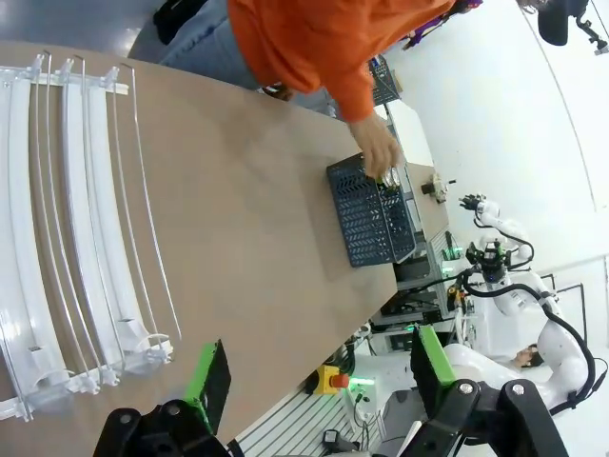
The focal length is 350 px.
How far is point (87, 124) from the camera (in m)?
0.362
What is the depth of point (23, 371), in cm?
24.1
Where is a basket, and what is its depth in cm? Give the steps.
Pixel: (373, 209)
Edge pixels: (357, 154), (386, 263)
Span in pixels = √((386 - 357)² + (263 - 154)²) = 113 px
True span ≈ 27.4 cm
Depth = focal length · true span / span in pixels = 350 · 27.4 / 113 = 84.9 cm
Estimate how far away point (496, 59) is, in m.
3.291
